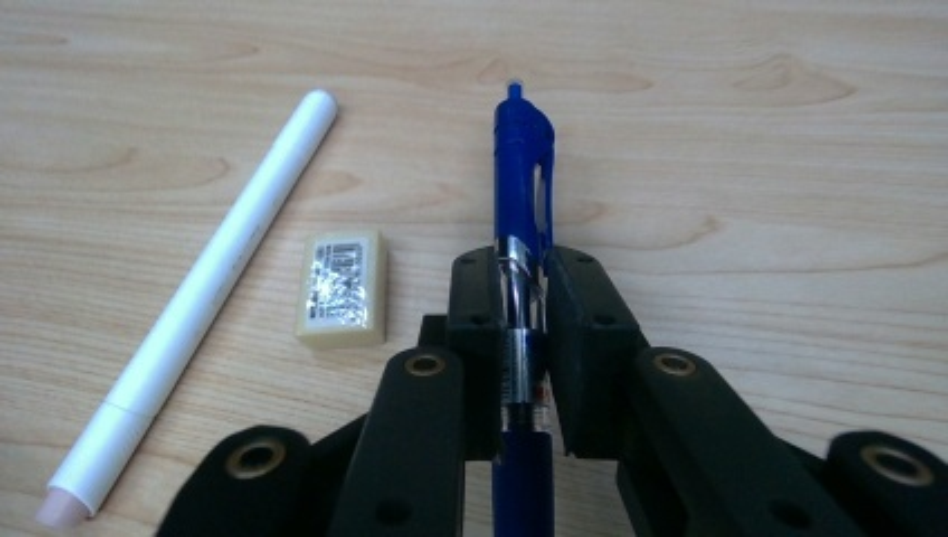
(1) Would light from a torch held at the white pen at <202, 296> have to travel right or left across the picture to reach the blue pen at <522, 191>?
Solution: right
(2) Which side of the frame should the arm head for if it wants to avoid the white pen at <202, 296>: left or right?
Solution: right
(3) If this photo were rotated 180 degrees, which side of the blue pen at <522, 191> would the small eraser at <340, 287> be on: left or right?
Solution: right
